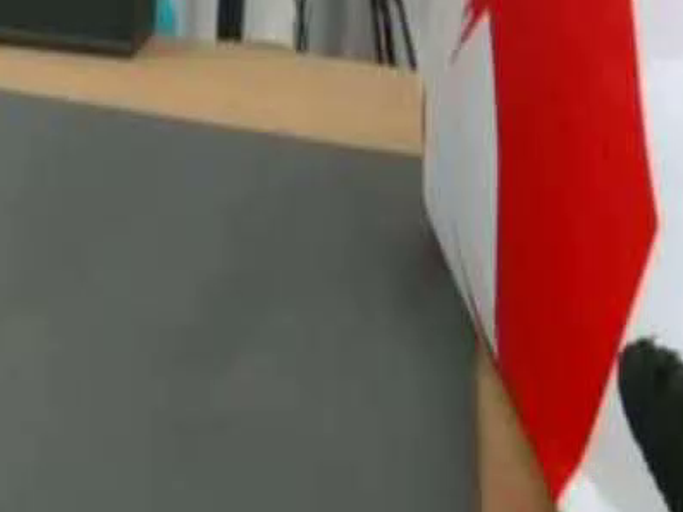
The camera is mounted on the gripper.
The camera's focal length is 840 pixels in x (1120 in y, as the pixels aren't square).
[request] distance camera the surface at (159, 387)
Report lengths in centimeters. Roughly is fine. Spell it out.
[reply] thirty centimetres
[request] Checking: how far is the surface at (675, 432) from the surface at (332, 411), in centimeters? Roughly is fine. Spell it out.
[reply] nineteen centimetres
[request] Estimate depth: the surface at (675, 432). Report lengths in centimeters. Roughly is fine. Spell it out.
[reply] twelve centimetres
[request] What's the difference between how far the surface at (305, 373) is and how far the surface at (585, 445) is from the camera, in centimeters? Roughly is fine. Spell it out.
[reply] eight centimetres
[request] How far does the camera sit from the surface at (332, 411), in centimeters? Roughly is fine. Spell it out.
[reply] thirty-one centimetres
